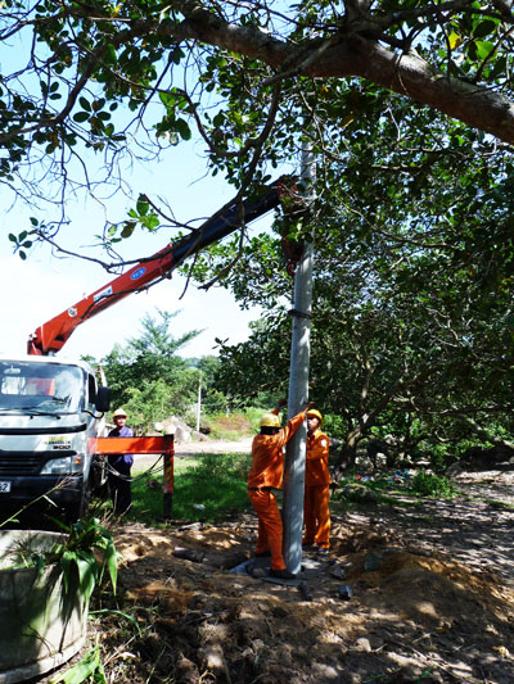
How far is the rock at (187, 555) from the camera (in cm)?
577.7
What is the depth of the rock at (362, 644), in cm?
384.7
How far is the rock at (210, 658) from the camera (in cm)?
344.5
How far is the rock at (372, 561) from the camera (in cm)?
577.3
